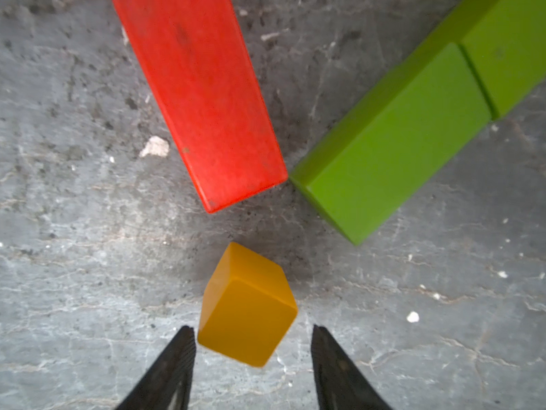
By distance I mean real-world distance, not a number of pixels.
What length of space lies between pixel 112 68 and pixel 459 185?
0.161 meters

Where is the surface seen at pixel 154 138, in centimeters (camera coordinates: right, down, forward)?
(-4.9, -2.5, 9.1)

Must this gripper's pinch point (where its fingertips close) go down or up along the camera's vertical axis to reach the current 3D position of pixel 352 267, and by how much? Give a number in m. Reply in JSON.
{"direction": "up", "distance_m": 0.021}

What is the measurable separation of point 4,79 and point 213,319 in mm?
112

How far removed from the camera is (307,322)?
0.413ft

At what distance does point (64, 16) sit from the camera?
0.251 feet

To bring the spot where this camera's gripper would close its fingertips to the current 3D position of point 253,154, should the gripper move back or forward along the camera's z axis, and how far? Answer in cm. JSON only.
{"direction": "back", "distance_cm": 2.4}

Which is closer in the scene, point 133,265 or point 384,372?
point 133,265

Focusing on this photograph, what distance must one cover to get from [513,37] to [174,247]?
13.8 cm

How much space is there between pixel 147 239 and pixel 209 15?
0.084 metres

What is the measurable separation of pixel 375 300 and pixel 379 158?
0.084 metres

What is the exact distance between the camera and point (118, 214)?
0.096 meters

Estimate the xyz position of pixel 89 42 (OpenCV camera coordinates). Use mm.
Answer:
(-67, -55, 80)

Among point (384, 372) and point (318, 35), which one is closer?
point (318, 35)

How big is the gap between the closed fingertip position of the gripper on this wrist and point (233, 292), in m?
0.028

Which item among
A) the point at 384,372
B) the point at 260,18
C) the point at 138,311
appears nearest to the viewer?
the point at 260,18

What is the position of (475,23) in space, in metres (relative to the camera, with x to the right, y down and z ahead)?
(0.060, -0.050, 0.072)

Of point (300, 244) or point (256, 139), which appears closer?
point (256, 139)

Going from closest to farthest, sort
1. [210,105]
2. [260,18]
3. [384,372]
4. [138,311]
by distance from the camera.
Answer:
[210,105] < [260,18] < [138,311] < [384,372]

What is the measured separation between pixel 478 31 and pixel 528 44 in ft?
0.057

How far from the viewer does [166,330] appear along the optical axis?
0.114 metres

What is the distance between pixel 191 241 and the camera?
10.4 centimetres

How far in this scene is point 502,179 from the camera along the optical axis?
12.3 centimetres

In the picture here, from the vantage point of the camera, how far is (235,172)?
7.1 cm

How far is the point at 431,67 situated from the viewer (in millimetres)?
73

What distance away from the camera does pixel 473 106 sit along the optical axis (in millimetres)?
78

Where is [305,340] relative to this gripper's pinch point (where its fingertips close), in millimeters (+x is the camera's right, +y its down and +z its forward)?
(23, 19, 34)
